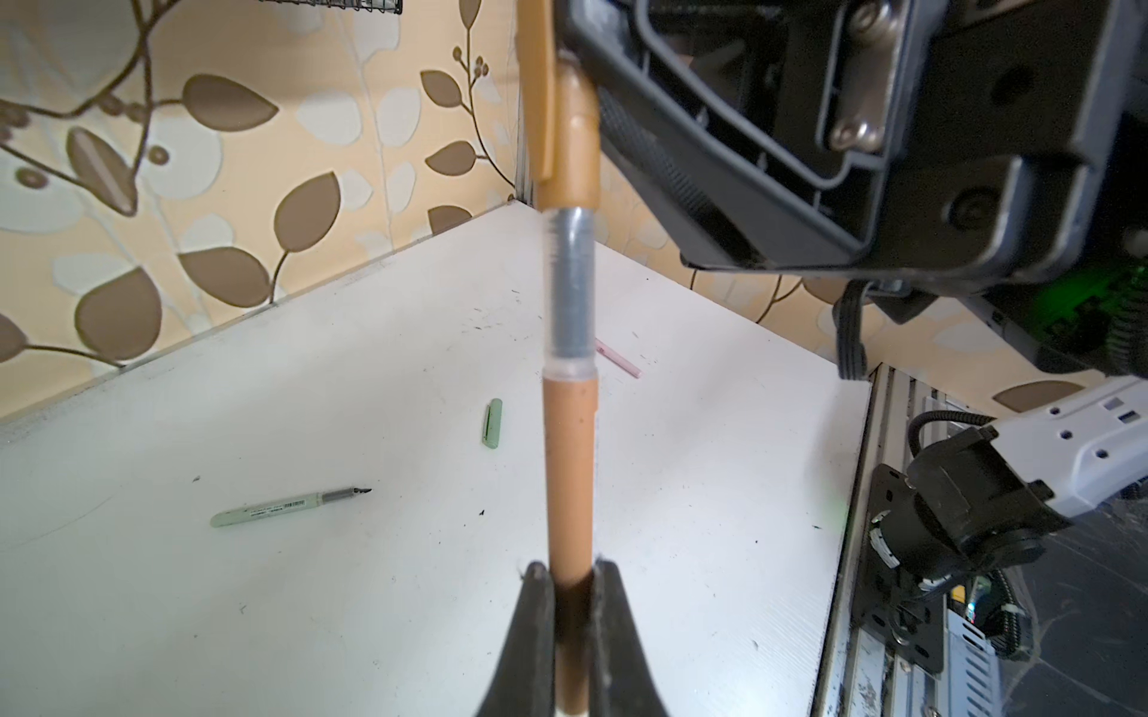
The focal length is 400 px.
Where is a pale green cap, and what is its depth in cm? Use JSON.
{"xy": [490, 424], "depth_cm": 43.9}
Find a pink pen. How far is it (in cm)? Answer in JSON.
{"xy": [619, 359], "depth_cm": 53.9}
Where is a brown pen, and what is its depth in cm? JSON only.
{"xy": [569, 471], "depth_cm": 7.7}
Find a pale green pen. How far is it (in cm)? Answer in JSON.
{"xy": [280, 505], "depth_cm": 35.5}
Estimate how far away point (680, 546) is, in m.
0.380
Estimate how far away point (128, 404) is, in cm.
40.6
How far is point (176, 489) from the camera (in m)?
0.356
